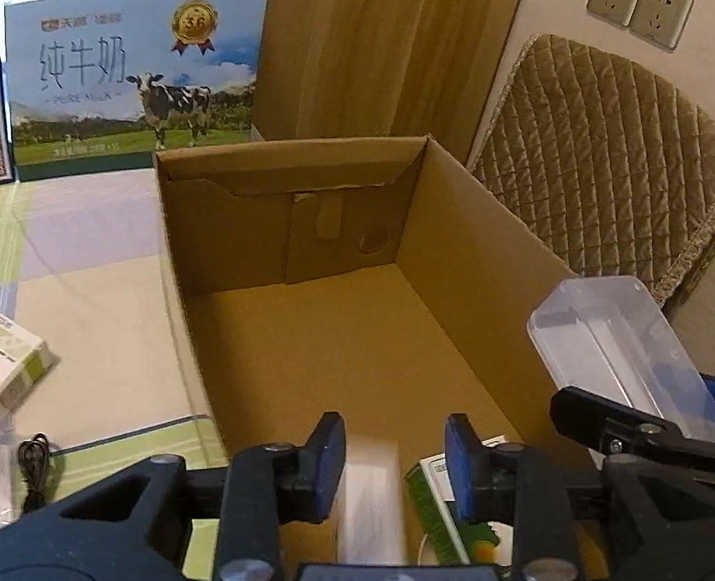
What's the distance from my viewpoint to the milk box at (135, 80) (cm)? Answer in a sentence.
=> The range from the camera to the milk box at (135, 80) is 46.0cm.
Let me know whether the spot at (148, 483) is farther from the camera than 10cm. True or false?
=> false
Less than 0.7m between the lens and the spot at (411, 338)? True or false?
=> true
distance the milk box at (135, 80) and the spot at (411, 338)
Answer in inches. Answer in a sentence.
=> Going straight from the milk box at (135, 80) to the spot at (411, 338) covers 14.7in.
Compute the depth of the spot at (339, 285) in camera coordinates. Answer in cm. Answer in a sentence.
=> The distance from the camera to the spot at (339, 285) is 44.0cm.
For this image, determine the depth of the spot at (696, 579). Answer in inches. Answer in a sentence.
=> The camera sees the spot at (696, 579) at a depth of 1.9in.
